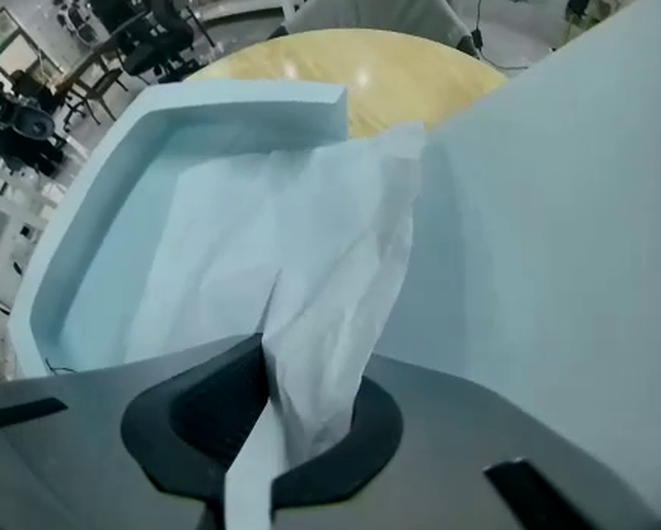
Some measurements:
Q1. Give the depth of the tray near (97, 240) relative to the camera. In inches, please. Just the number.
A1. 6.0

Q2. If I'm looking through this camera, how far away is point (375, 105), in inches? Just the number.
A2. 7.7

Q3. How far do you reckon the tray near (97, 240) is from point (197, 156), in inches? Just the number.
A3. 5.3

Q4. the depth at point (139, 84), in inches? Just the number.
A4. 55.4

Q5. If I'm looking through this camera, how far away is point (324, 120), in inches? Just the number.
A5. 5.6

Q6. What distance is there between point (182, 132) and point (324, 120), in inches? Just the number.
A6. 5.8

